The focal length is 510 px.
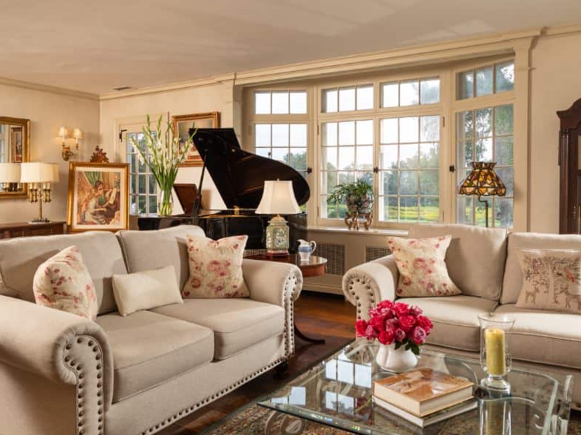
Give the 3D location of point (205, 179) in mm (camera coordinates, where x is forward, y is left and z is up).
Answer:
(6177, 1041, 468)

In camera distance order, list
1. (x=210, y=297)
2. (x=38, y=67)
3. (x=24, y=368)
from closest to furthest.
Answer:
(x=24, y=368), (x=210, y=297), (x=38, y=67)

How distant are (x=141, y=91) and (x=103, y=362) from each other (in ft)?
17.2

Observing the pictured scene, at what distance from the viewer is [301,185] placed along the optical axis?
4898 mm

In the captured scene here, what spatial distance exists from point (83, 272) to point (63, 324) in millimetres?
671

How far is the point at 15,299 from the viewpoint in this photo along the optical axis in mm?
2398

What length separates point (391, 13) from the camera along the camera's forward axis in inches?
153

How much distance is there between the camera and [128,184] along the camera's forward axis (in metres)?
6.30

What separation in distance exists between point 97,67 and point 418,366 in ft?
15.4

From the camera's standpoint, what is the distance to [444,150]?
533cm

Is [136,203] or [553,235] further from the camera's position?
[136,203]

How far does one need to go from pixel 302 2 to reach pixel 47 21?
2.00 metres

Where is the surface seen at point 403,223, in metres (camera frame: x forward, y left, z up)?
(5.58, -1.21, -0.07)

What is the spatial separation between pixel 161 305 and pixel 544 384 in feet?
6.66

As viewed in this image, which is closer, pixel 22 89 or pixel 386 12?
pixel 386 12

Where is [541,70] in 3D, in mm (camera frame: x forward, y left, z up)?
(4386, -2108, 1237)

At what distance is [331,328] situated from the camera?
446 cm

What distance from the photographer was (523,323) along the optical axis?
110 inches

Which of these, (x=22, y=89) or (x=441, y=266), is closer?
(x=441, y=266)

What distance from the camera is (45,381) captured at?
2073 millimetres

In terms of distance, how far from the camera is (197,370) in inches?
101

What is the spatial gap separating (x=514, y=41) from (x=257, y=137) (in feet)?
9.79

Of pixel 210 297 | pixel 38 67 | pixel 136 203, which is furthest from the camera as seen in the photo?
pixel 136 203
